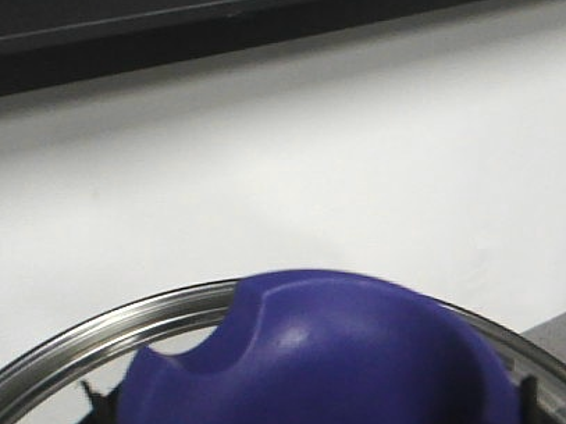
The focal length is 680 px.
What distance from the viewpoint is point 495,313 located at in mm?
549

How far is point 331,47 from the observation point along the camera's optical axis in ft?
1.284

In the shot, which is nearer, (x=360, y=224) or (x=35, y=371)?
(x=35, y=371)

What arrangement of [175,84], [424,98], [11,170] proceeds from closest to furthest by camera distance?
[11,170] → [175,84] → [424,98]

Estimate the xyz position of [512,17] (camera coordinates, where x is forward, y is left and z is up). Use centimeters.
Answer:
(44.1, -14.8, 12.6)

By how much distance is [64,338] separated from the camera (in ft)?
0.615

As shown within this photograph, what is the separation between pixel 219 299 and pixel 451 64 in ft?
0.972

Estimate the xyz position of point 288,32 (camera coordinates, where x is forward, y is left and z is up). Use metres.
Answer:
(0.308, -0.003, 0.080)

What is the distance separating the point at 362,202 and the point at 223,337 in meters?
0.332

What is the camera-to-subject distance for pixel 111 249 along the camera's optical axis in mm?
375

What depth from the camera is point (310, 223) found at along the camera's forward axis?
430mm

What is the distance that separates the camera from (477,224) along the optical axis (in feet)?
1.636

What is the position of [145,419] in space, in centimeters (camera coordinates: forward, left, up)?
(9.8, 1.9, -2.9)

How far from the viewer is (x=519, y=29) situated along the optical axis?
44.7cm

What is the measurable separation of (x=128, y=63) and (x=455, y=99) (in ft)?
0.783

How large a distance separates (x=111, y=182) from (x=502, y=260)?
1.022ft

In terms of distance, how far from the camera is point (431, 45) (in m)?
0.421

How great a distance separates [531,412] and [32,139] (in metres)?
0.288

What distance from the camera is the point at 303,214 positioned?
0.425m

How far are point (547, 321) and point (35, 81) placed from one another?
0.468 m

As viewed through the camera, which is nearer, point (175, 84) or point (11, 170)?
point (11, 170)

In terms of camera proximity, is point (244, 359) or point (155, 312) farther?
point (155, 312)

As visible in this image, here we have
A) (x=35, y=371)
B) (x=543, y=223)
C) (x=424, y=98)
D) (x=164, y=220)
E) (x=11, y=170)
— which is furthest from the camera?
(x=543, y=223)
